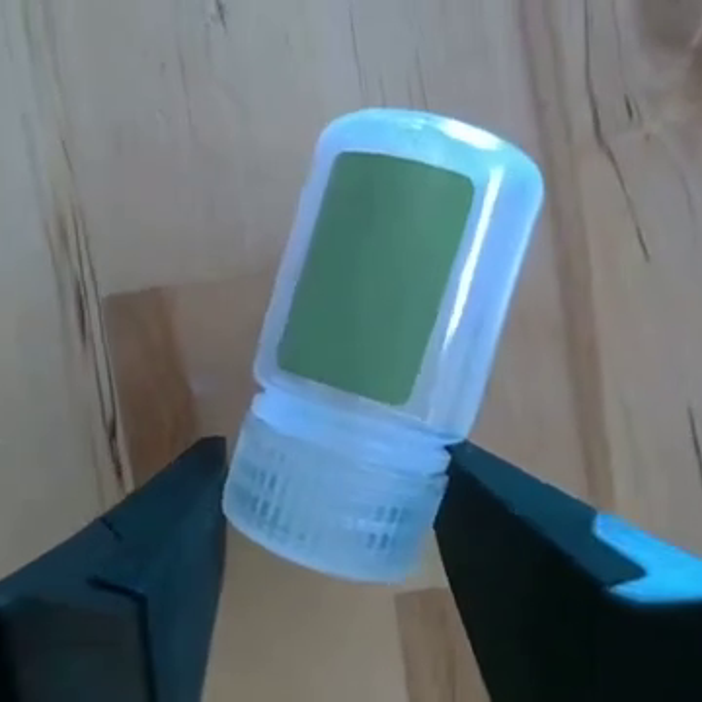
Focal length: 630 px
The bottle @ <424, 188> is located 0.049 m from the end effector's fingertips.
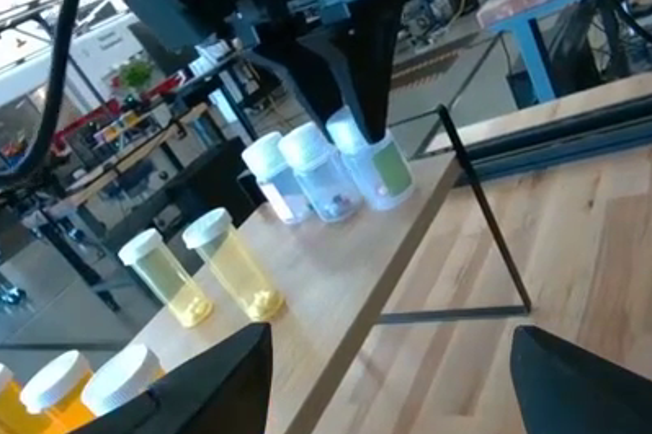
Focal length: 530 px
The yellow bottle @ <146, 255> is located 0.251 m from the end effector's fingertips.
